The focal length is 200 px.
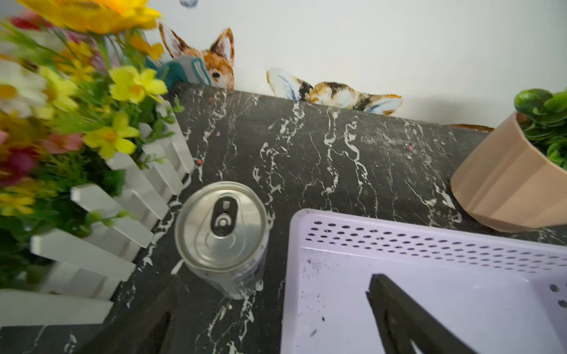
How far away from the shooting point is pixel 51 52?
12.8cm

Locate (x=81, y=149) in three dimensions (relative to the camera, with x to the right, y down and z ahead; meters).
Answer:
(-0.150, -0.017, 0.151)

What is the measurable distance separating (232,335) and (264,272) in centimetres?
6.5

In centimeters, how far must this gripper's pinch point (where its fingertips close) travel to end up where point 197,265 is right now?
4.6

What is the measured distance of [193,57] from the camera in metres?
0.404

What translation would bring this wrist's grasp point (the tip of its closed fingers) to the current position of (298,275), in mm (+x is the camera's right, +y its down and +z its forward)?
(17, 30, 71)

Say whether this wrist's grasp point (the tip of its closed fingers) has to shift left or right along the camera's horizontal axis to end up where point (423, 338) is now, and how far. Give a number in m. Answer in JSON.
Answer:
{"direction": "right", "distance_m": 0.046}

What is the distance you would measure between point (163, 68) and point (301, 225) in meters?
0.406

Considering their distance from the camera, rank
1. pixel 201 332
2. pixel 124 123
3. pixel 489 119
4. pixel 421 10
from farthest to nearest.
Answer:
pixel 489 119 > pixel 421 10 > pixel 201 332 > pixel 124 123

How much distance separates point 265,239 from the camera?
123 millimetres

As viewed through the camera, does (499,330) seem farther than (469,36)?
No

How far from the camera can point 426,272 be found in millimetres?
251

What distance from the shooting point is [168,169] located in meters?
0.253

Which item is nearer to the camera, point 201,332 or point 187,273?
point 201,332

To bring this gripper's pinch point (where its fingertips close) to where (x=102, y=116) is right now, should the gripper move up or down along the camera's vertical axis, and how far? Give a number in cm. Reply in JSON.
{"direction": "up", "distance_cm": 8.8}

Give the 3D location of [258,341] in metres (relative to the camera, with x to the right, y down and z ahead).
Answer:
(-0.019, 0.163, 0.205)

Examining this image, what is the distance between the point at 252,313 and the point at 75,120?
222mm

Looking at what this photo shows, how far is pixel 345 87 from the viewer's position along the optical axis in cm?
42.0

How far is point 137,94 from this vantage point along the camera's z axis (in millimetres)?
135

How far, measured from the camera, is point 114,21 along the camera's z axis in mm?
116

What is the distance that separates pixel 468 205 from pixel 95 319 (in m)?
0.483

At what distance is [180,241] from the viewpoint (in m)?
0.115

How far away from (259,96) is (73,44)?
0.320m

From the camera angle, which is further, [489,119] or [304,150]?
[489,119]

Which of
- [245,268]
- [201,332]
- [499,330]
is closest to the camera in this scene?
[245,268]

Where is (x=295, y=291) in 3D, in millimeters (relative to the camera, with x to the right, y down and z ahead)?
(15, 89, 159)

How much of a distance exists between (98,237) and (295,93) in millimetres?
402
